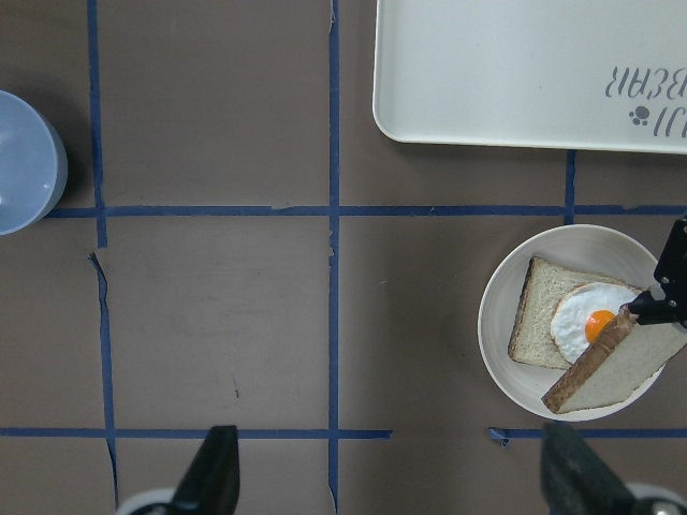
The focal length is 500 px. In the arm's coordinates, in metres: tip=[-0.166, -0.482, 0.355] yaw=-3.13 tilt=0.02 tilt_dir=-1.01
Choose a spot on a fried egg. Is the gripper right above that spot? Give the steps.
Fried egg: at (588, 320)
Where the gripper would land: (361, 282)
Offset right in the picture: about 0.225 m
Offset up in the picture: about -0.037 m
Picture right, in the arm's axes = (cos(yaw), sin(yaw)) = (cos(-3.13), sin(-3.13)) = (-1.000, -0.012)
Picture up, in the arm's axes = (-sin(yaw), cos(yaw)) = (0.012, -1.000)
Move = offset right * picture right + offset up * picture up = 0.225 * (-1.000, -0.012) + (-0.037) * (0.012, -1.000) = (-0.225, 0.034) m
Goal = tip + move = (-0.166, -0.482) + (-0.225, 0.034) = (-0.391, -0.448) m
Length of the move = sqrt((-0.225)^2 + 0.034^2) = 0.228 m
Lined up (within 0.02 m)? 0.228 >= 0.02, so no
